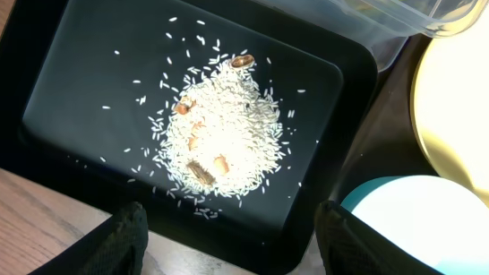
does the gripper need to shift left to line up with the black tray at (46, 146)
yes
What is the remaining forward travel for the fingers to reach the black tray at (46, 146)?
5.7 inches
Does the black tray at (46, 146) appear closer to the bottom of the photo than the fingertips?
no
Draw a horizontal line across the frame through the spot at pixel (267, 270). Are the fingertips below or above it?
above
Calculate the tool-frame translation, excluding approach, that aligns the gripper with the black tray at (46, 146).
6.3 inches to the left, then 2.6 inches down
